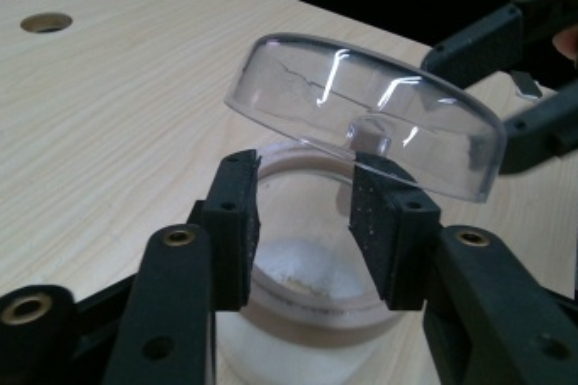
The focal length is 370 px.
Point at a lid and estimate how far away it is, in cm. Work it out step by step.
Location: (339, 97)
Opposite edges: (351, 161), (391, 60)
Span in the image = √((391 - 351)² + (161 - 60)²) = 109 px
Real span ≈ 2.5 cm
Depth = focal length · real span / span in the image = 370 · 2.5 / 109 = 8.5 cm
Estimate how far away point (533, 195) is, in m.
0.281
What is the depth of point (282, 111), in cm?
9.0
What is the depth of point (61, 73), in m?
0.328
